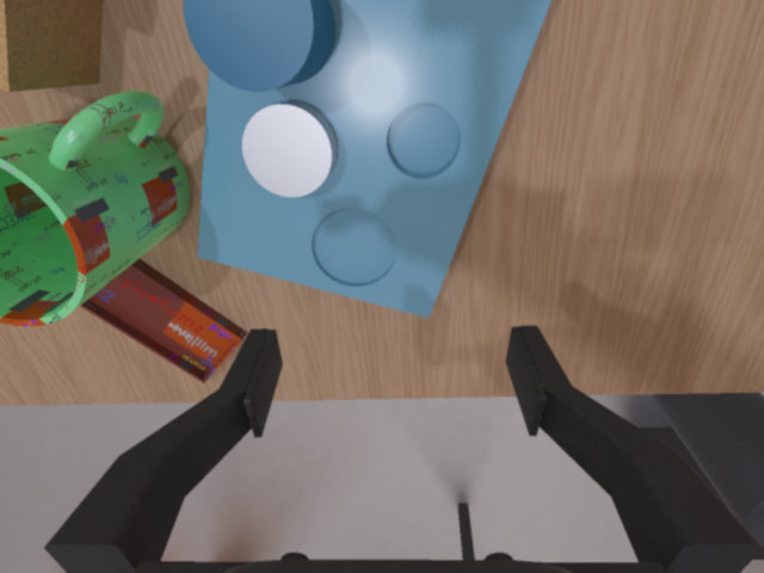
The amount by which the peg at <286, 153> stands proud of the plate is 1.7 centimeters.
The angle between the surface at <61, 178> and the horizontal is 89°.
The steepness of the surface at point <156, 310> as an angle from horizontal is 0°.
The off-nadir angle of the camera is 29°.
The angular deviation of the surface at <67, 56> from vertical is 0°.
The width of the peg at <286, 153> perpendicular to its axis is 4.8 centimeters.
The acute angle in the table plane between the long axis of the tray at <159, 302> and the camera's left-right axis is 41°.
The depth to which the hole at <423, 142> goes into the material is 1.1 centimeters.
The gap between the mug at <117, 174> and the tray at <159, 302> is 0.7 centimeters.
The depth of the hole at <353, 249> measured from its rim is 0.5 centimeters.
